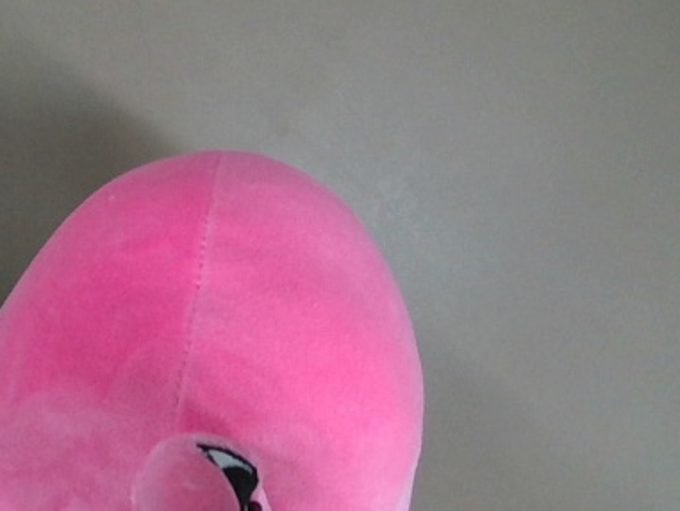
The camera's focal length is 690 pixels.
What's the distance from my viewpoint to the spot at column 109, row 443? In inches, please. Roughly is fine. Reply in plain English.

In camera coordinates, the spot at column 109, row 443 has a depth of 7 inches.

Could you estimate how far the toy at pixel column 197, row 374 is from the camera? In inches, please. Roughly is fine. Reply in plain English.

From the lens, the toy at pixel column 197, row 374 is about 7 inches away.

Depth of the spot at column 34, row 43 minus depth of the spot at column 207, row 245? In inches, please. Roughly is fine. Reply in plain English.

The difference in camera distance, the spot at column 34, row 43 minus the spot at column 207, row 245, is 10 inches.

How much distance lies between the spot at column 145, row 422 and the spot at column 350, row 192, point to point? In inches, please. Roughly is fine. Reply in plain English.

The straight-line distance between the spot at column 145, row 422 and the spot at column 350, row 192 is 14 inches.

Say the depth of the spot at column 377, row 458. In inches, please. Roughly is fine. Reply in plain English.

From the lens, the spot at column 377, row 458 is about 7 inches away.

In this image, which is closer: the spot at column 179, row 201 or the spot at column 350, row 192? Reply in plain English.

Out of the spot at column 179, row 201 and the spot at column 350, row 192, closest to the camera is the spot at column 179, row 201.

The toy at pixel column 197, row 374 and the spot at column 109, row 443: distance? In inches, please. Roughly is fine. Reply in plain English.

The straight-line distance between the toy at pixel column 197, row 374 and the spot at column 109, row 443 is 1 inch.

